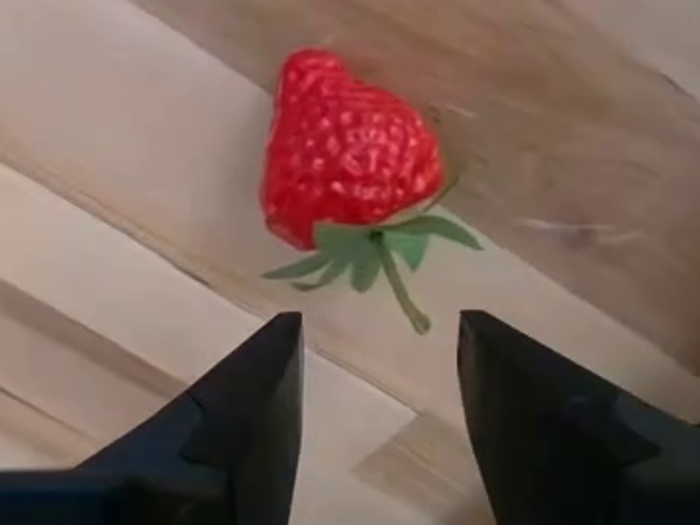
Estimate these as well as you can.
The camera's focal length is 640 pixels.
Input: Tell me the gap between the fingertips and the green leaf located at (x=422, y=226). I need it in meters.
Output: 0.031 meters
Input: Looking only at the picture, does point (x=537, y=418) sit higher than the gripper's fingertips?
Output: no
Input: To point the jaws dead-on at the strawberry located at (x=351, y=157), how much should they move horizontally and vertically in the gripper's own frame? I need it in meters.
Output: 0.006 meters left and 0.028 meters up
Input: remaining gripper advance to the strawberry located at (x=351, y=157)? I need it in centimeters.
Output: 1.4 centimeters
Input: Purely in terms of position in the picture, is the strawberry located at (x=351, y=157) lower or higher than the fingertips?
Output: higher
